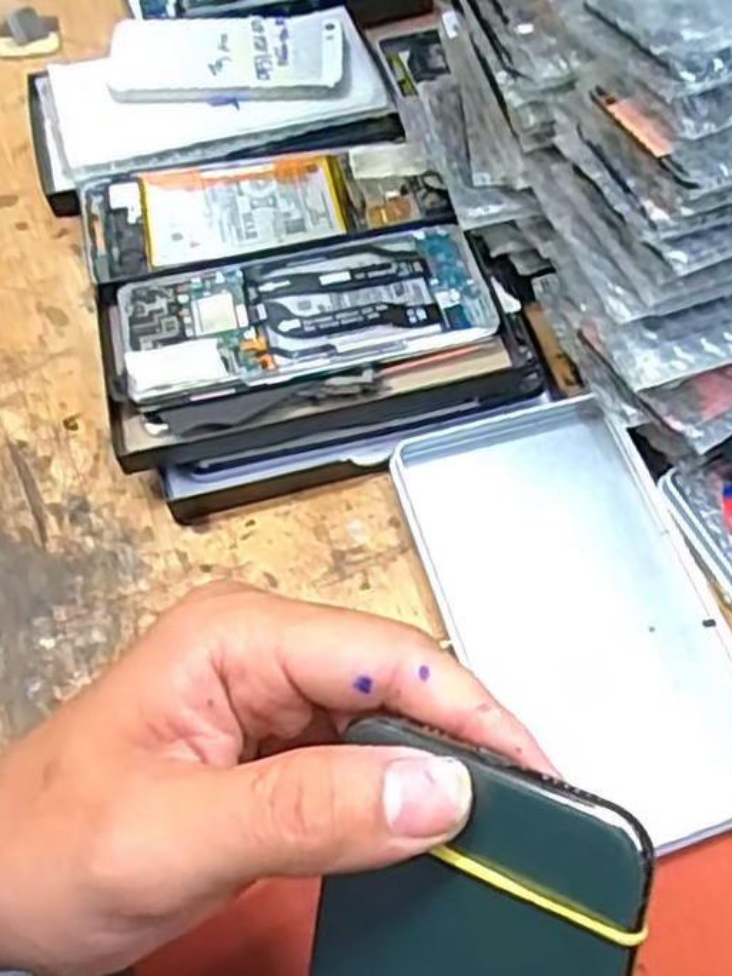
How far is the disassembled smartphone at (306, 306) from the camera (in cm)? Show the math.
Opposite edges: (116, 353), (489, 283)
Real size across the view ≈ 17.1 cm
Size in the image = sqrt((489 - 116)^2 + (353 - 283)^2) = 380 px
Focal length ≈ 950 px
Distance = focal length * real size / size in the image = 950 * 17.1 / 380 = 42.8 cm
